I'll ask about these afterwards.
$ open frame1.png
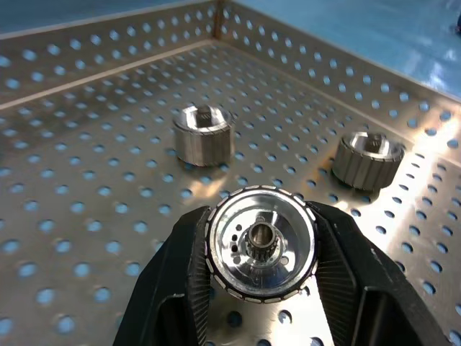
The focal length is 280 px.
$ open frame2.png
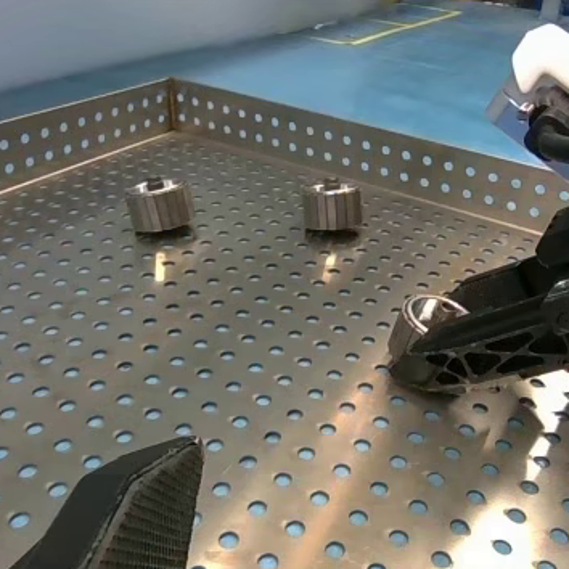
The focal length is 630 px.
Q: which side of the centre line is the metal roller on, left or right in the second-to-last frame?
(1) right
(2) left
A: (1)
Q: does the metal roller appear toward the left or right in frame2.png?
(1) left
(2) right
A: (1)
